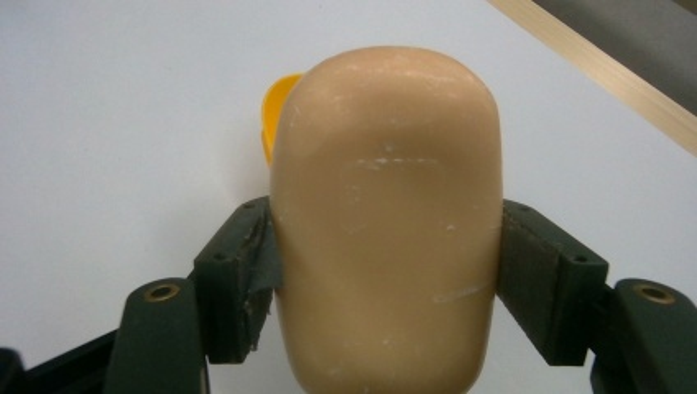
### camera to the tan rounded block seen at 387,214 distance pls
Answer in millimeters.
approx. 78 millimeters

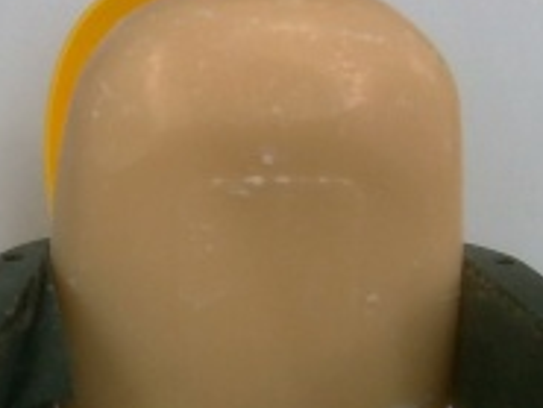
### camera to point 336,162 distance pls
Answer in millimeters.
approx. 79 millimeters

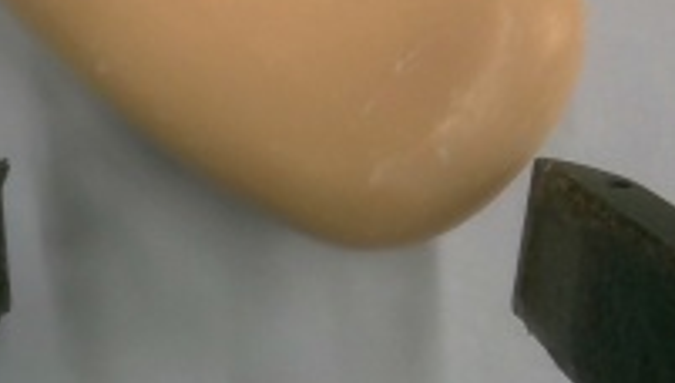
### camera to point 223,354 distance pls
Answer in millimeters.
approx. 130 millimeters

